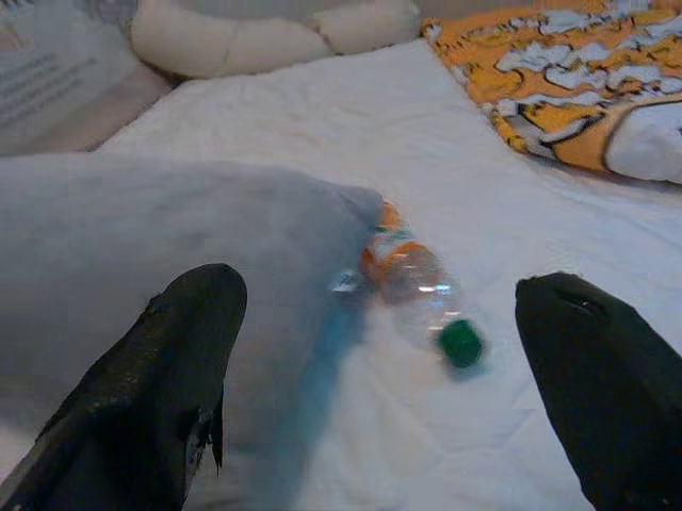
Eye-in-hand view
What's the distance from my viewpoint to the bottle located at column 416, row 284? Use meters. Roughly 0.360 meters.
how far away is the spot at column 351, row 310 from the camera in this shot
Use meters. Roughly 0.368 meters.
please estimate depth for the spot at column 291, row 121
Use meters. Roughly 0.768 meters.
